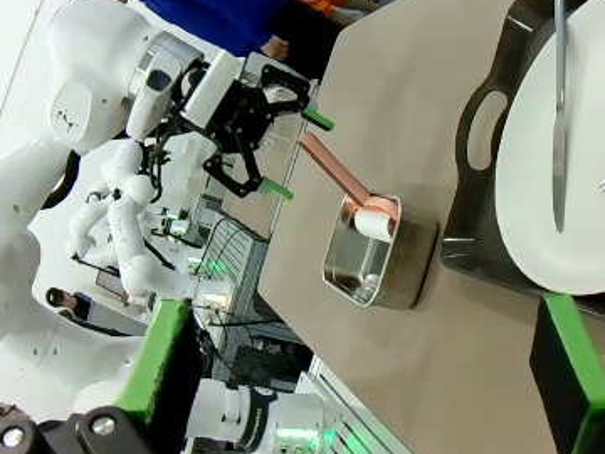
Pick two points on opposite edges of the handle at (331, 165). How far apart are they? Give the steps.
Physical size: about 10.5 cm
Edge pixels: (302, 136), (366, 200)
Size in the image = sqrt((366 - 302)^2 + (200 - 136)^2) = 91 px
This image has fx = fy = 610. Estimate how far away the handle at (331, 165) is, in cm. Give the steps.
Distance from the camera = focal length * physical size / size in the image = 610 * 10.5 / 91 = 70.4 cm
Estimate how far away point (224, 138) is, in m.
0.644
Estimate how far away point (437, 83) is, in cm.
78.9
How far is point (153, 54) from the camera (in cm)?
61.4
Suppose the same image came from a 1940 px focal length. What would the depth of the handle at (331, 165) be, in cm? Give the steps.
Distance from the camera = focal length * physical size / size in the image = 1940 * 10.5 / 91 = 223.8 cm
